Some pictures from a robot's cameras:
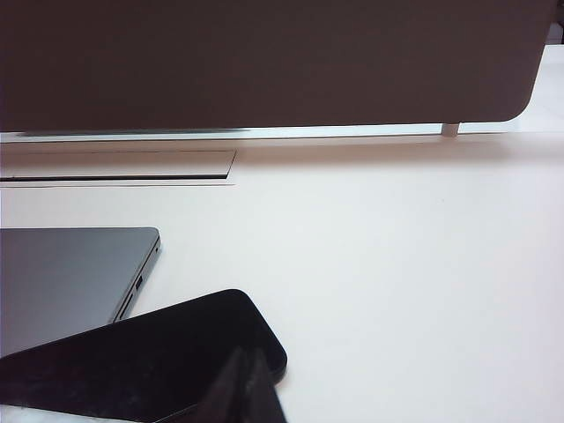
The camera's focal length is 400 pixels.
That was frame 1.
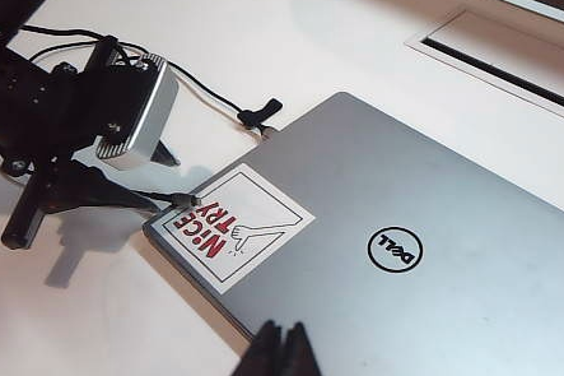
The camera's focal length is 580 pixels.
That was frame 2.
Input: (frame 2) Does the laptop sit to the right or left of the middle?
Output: right
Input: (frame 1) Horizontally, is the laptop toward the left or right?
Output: left
